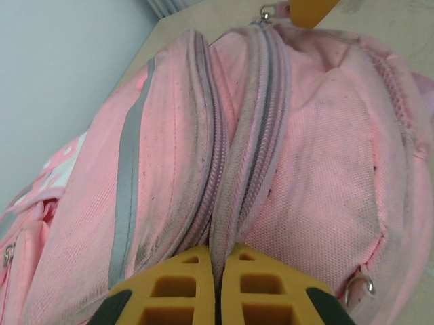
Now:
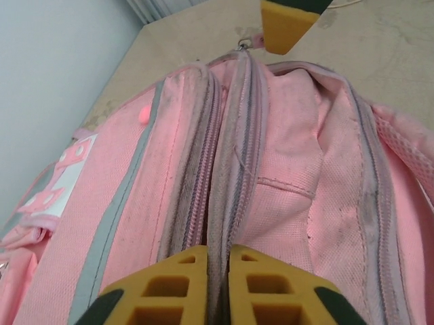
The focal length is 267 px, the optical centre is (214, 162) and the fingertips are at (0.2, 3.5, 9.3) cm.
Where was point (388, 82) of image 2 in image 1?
[423, 67]
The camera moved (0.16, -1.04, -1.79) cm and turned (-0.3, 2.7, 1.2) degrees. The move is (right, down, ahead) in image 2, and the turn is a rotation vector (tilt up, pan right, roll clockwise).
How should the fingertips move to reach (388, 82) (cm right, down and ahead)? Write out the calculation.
Same point in image 1: (423, 67)
Lens distortion: small
Corrected for the turn = (423, 67) rotated by (0.3, -2.7, -1.2) degrees = (402, 65)
Parallax in y = 65 - 82 = -17 px
Pixels from centre = 65 - 162 = -97 px
Depth = (focal length * move down - pixels from centre * move ahead) / parallax = (267 * (-1.04) - (-97) * (-1.79)) / (-17) = (-277.68 - 173.63) / (-17) = -451.31 / (-17) = 26.5 cm
Right of the camera ≈ 17.5 cm
Down from the camera ≈ -8.1 cm
Offset = (right, down, depth) - fingertips = (17.5, -8.1, 26.5) - (0.2, 3.5, 9.3) = (17.3, -11.6, 17.2) cm
Between the fingers? no
